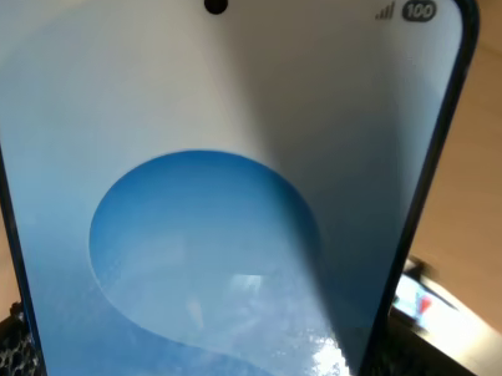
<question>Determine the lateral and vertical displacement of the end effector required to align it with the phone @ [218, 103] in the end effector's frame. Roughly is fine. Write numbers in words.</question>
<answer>Right: four millimetres / up: fifty-five millimetres</answer>
